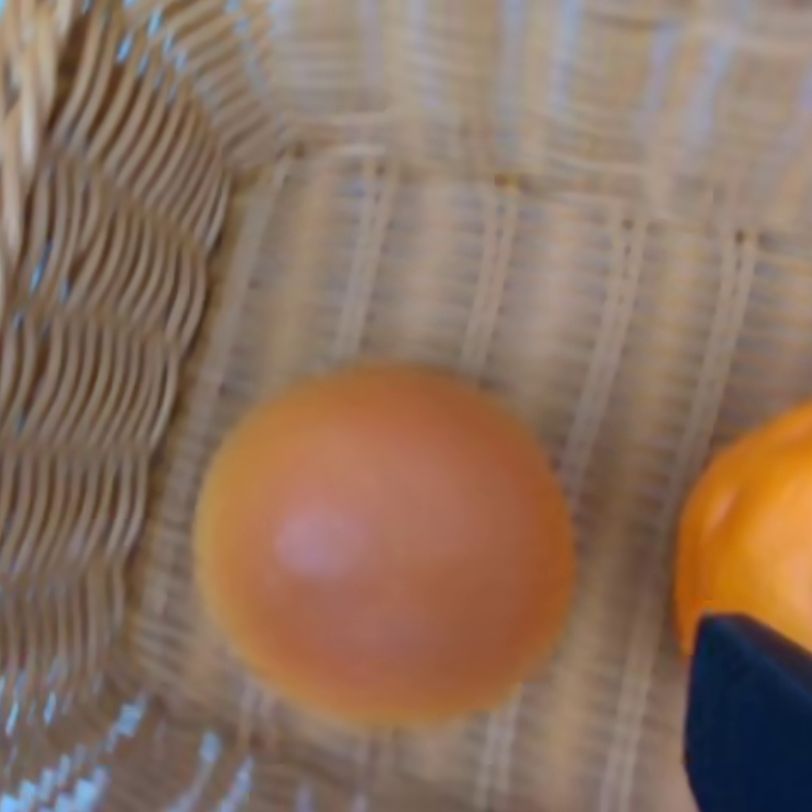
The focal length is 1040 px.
Ignoring sideways offset, the peach-like fruit is ahead of the fingertips along the gripper's axis by 5.4 cm.
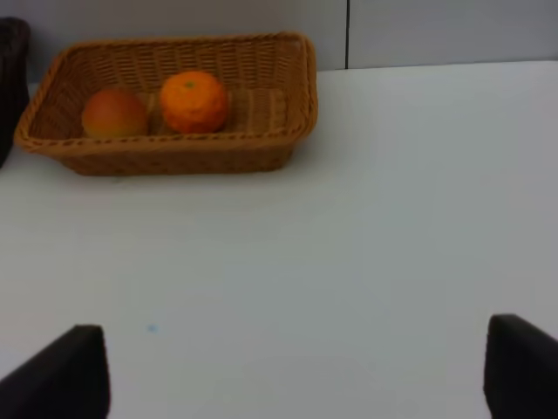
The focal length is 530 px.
Ignoring sideways offset, the tan basket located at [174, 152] is ahead of the fingertips along the gripper's axis by 40.0 cm.
